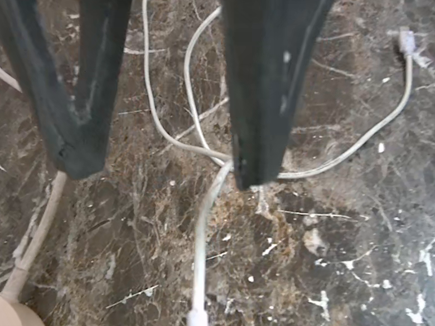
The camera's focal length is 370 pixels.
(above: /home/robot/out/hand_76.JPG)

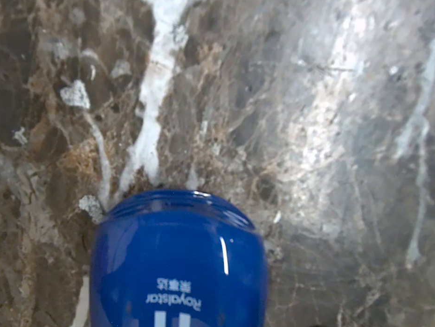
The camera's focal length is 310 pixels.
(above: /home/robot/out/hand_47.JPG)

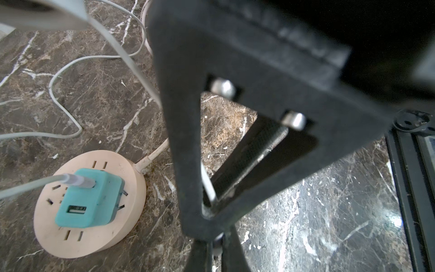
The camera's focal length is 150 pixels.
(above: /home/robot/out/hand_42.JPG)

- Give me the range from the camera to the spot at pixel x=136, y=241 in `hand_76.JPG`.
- About 0.249 metres.
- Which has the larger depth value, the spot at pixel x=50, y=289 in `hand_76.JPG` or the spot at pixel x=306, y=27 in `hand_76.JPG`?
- The spot at pixel x=50, y=289 in `hand_76.JPG`.
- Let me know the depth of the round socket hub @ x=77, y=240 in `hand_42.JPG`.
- About 0.148 metres.
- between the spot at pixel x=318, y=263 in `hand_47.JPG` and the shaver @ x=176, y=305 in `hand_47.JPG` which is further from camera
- The spot at pixel x=318, y=263 in `hand_47.JPG`.
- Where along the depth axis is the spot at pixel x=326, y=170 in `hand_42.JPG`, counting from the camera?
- About 0.218 metres.
